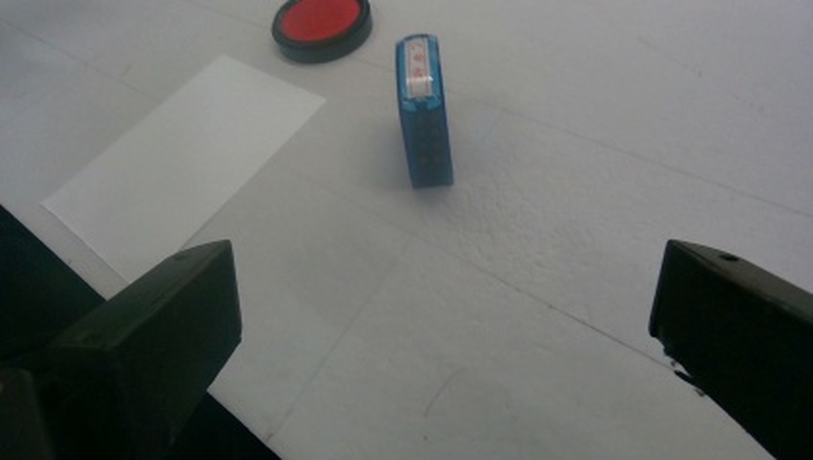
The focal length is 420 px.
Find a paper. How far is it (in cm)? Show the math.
Location: (148, 192)
Endpoints: (88, 245), (281, 81)
Span in the image = √((281 − 88)² + (245 − 81)²) = 253 px
True span ≈ 14.8 cm
Distance = focal length × true span / span in the image = 420 × 14.8 / 253 = 24.6 cm
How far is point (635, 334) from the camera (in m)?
0.164
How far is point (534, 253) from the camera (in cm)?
18.7
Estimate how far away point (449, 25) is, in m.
0.276
